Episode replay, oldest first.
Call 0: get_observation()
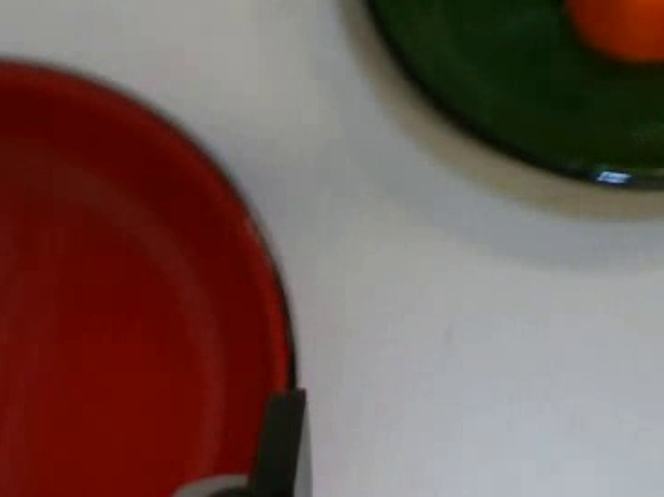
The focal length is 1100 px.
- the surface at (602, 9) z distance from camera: 0.43 m.
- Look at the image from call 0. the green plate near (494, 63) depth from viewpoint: 0.45 m.
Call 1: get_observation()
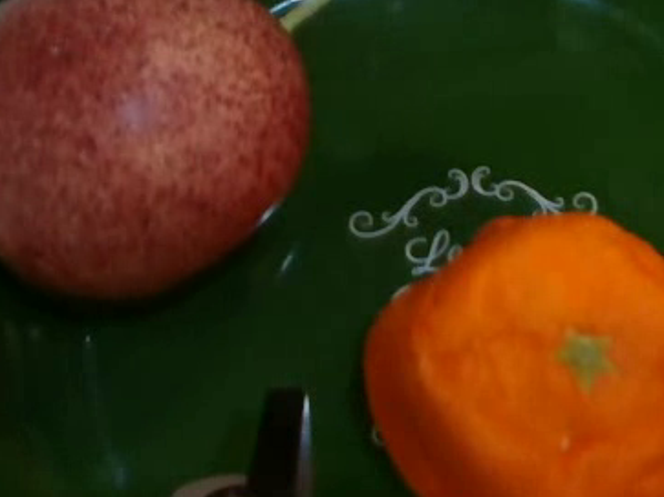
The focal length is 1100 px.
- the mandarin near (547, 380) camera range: 0.18 m.
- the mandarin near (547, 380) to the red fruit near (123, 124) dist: 0.08 m.
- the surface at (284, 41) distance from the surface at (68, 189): 0.05 m.
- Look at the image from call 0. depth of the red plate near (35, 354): 0.41 m.
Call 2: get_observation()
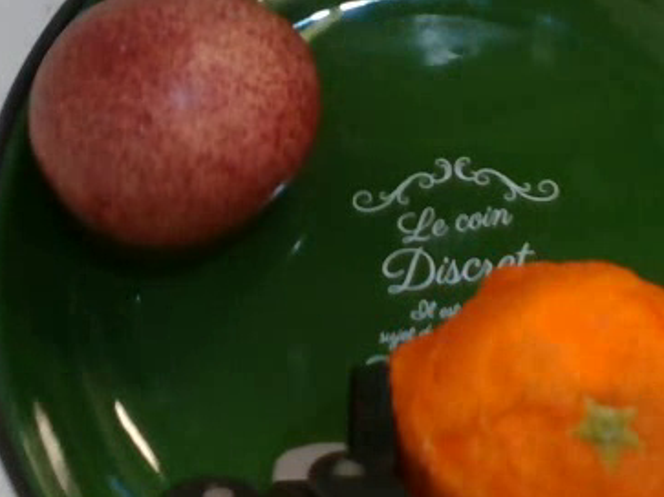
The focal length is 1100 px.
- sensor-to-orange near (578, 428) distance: 0.15 m.
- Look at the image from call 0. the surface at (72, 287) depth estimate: 0.42 m.
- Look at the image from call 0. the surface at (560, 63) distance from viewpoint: 0.45 m.
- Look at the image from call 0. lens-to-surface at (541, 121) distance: 0.44 m.
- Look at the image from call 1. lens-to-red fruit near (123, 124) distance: 0.18 m.
